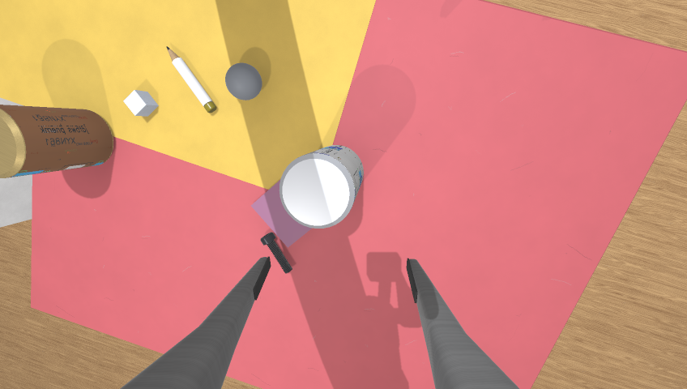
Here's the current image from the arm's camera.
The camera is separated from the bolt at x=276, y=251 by 39.5 centimetres.
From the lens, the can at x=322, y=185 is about 25.3 centimetres away.
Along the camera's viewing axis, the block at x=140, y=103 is 36.4 centimetres out.
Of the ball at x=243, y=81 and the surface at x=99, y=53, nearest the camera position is the ball at x=243, y=81.
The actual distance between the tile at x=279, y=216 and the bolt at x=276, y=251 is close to 4.6 centimetres.
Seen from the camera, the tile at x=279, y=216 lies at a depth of 39.0 centimetres.
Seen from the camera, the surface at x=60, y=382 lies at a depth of 146.3 centimetres.
